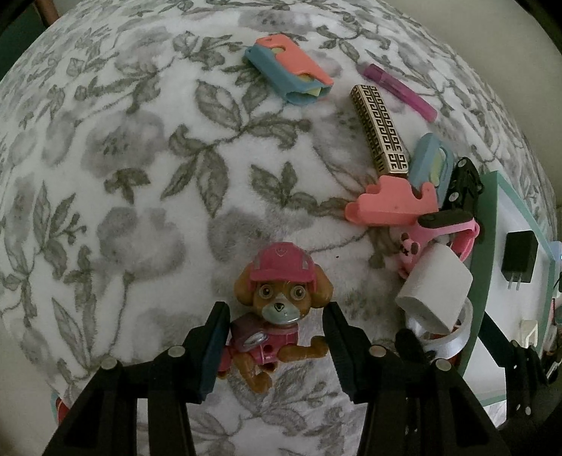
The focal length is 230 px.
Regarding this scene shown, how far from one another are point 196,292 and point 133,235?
0.177 feet

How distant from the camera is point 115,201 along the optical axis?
0.405ft

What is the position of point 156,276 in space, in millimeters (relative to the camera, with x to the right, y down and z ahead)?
(-74, 27, 121)

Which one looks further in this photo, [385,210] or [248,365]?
[385,210]

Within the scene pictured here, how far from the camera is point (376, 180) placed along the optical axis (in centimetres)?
15.4

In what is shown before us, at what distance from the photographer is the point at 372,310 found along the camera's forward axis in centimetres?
13.9

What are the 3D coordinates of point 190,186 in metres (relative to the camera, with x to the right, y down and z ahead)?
(-0.054, -0.026, 0.133)

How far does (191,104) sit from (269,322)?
15.2 cm

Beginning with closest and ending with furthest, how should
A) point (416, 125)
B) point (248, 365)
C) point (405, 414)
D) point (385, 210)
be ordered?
point (405, 414) < point (248, 365) < point (385, 210) < point (416, 125)

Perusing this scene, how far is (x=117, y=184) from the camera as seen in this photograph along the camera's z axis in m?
0.125

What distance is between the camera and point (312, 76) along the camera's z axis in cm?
14.1

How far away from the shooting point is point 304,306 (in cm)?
10.1

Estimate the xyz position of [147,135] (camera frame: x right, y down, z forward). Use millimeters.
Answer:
(-91, -67, 133)

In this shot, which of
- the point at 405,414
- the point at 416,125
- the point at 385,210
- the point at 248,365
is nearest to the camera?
the point at 405,414

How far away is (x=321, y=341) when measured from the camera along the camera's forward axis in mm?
108

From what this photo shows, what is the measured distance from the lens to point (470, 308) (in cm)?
10.7

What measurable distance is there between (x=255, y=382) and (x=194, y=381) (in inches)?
1.96

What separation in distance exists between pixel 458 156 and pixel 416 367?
0.700 feet

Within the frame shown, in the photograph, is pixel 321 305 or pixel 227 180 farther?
pixel 227 180

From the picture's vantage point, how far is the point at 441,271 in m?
0.106

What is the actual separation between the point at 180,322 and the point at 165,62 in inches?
8.15

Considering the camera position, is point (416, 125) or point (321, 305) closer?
point (321, 305)

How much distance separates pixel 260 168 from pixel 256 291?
0.076m
